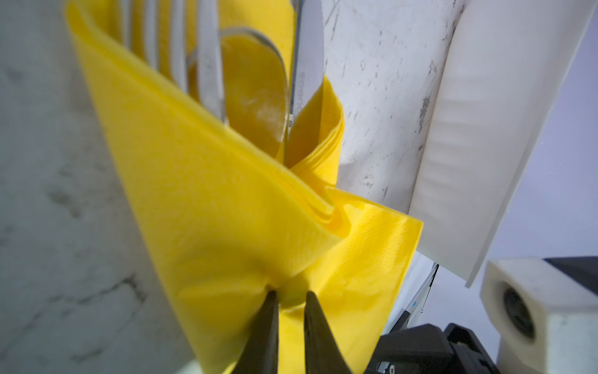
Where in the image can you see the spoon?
(258, 97)

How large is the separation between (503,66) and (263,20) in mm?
167

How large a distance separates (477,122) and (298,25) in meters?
0.158

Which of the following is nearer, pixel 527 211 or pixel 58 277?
pixel 58 277

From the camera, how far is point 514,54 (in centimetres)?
13.2

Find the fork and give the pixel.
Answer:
(209, 71)

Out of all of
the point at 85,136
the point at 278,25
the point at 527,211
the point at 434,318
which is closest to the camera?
the point at 85,136

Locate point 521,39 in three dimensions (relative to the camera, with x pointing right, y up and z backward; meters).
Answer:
(0.140, 0.083, -0.129)

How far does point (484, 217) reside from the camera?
0.160 meters

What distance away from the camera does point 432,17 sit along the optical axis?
134 millimetres

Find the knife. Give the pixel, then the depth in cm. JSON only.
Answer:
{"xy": [309, 58], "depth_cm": 7.4}

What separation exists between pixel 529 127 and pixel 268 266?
0.579 feet

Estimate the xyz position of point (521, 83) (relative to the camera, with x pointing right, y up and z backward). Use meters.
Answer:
(0.143, 0.059, -0.131)

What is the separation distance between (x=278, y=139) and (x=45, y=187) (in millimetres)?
57

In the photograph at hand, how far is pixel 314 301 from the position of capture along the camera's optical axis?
0.085 m

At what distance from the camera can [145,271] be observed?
59mm

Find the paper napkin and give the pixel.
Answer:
(210, 210)

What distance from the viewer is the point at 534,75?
12.6 cm

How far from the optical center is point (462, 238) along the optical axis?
0.176m

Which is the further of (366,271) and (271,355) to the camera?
(366,271)

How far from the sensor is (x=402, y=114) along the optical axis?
14.4 centimetres
